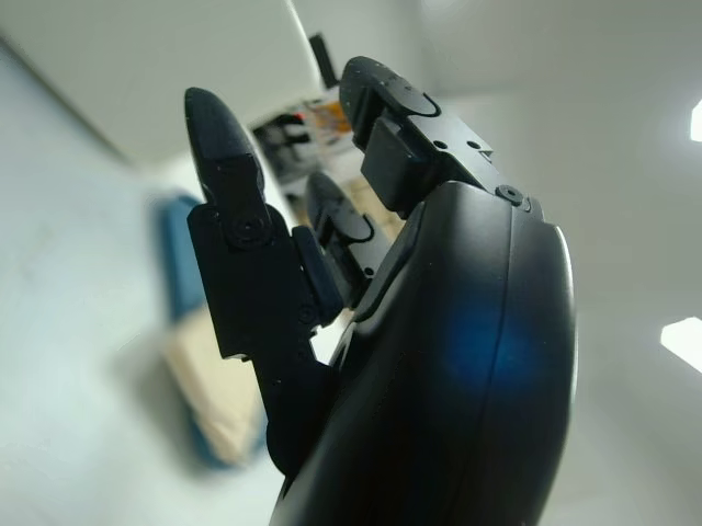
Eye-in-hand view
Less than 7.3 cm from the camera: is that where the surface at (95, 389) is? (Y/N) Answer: N
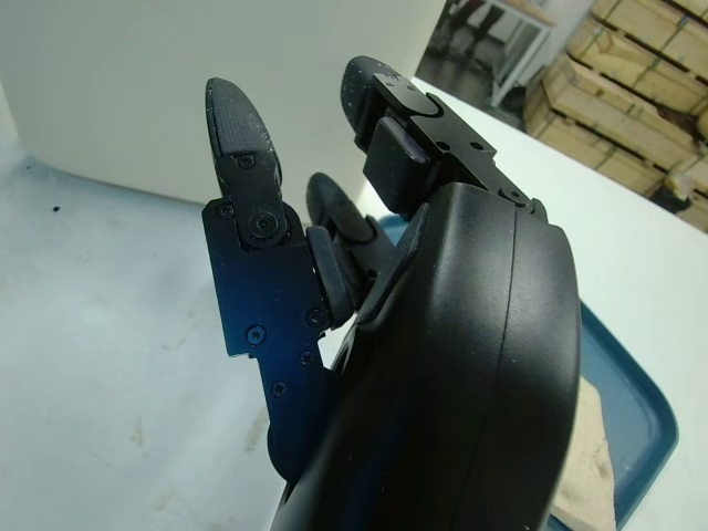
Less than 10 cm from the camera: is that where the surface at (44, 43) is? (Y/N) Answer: N
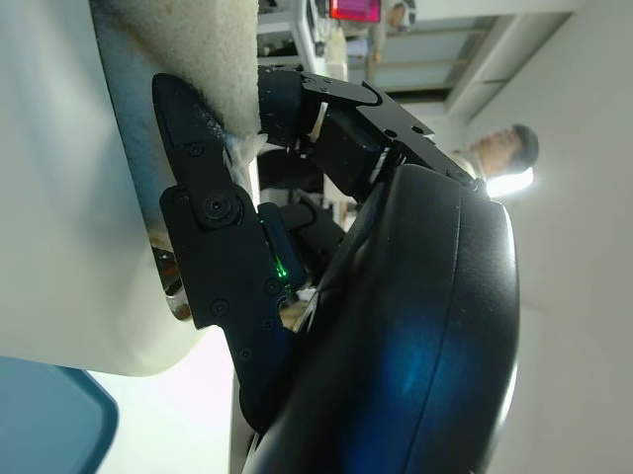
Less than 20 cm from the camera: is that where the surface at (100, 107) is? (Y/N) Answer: Y
